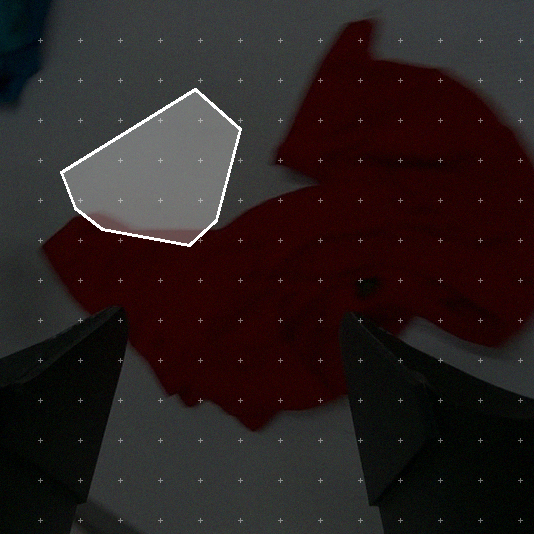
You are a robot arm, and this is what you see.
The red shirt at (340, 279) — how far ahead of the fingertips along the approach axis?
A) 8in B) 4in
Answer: B) 4in
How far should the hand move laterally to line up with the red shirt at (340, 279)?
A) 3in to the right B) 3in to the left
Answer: A) 3in to the right
